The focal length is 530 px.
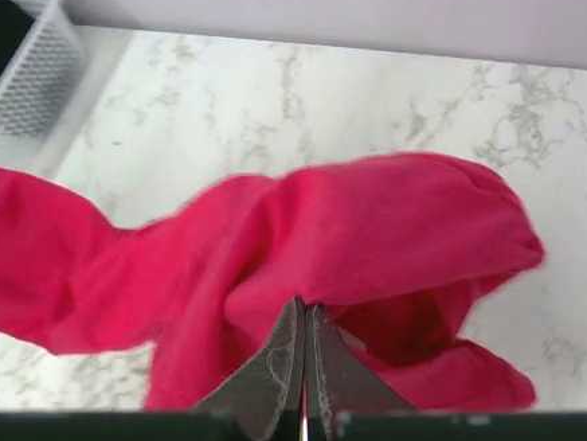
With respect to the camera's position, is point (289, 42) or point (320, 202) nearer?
point (320, 202)

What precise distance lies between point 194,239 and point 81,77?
618 mm

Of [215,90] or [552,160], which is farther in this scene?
[215,90]

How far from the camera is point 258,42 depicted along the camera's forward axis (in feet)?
2.126

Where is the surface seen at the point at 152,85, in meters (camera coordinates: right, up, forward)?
(-0.181, 0.173, 0.687)

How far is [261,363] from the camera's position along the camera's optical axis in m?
0.098

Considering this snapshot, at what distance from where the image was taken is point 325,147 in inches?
21.65

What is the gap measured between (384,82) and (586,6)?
0.198 metres

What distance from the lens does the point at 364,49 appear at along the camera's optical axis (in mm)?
582

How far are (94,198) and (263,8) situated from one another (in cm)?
29.9

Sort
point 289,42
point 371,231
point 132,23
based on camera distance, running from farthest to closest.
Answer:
point 132,23 → point 289,42 → point 371,231

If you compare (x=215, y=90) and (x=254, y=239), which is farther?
(x=215, y=90)

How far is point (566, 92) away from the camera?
1.560 feet

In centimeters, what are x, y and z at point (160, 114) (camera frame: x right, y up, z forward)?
(-16.4, 13.0, 66.0)

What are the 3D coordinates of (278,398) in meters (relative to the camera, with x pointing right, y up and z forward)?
(-0.002, -0.028, 0.082)

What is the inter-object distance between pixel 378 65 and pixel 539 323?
0.314m

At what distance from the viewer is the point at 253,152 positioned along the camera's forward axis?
582 mm

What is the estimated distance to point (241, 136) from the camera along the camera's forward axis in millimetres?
598

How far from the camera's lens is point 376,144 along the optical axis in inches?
20.80

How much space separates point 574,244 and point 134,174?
1.566ft

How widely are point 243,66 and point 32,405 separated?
44.6 cm

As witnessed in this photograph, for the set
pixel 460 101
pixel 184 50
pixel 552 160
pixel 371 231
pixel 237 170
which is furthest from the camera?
pixel 184 50

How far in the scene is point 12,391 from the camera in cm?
57.4
